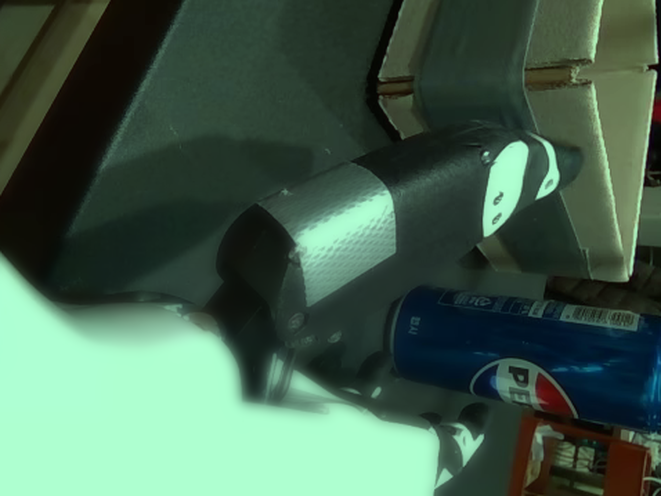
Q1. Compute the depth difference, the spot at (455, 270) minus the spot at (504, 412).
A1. Roughly -12.4 cm.

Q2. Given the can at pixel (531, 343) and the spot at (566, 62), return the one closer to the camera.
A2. The spot at (566, 62).

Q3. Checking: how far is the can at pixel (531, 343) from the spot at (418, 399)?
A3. Roughly 10.3 cm.

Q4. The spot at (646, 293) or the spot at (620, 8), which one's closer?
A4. The spot at (620, 8).

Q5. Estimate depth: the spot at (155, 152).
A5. Roughly 15.7 cm.

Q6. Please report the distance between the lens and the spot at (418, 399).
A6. Roughly 31.8 cm.

